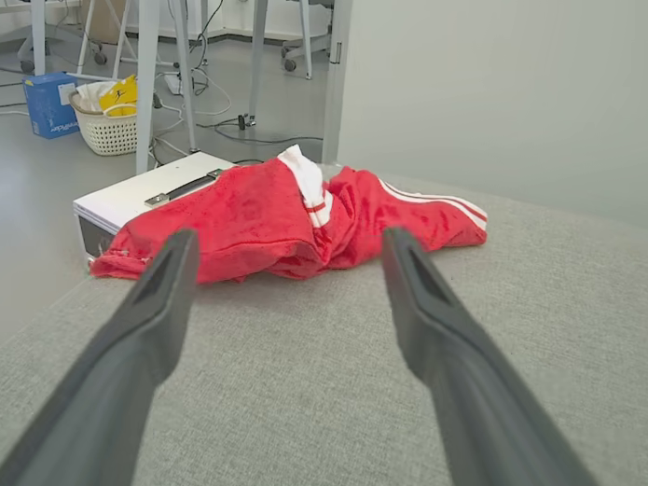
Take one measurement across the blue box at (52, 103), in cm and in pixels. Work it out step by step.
Real span ≈ 21.6 cm
Opposite edges: (48, 74), (58, 136)
Apparent span = √((58 − 48)² + (136 − 74)²) = 63 px
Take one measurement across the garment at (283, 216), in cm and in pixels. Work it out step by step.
Real span ≈ 8.8 cm
Opposite edges: (272, 159), (295, 278)
Apparent span = √((295 − 272)² + (278 − 159)²) = 121 px
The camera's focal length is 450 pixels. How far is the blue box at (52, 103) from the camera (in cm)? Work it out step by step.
Depth = focal length × real span ÷ apparent span = 450 × 21.6 ÷ 63 = 154.3 cm
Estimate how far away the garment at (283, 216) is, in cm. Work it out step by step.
Depth = focal length × real span ÷ apparent span = 450 × 8.8 ÷ 121 = 32.7 cm
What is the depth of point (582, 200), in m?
0.662
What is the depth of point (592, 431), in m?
0.236
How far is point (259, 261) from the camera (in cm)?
29.8
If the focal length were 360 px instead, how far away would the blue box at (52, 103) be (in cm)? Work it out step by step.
Depth = focal length × real span ÷ apparent span = 360 × 21.6 ÷ 63 = 123.4 cm
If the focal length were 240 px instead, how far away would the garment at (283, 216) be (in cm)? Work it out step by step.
Depth = focal length × real span ÷ apparent span = 240 × 8.8 ÷ 121 = 17.5 cm
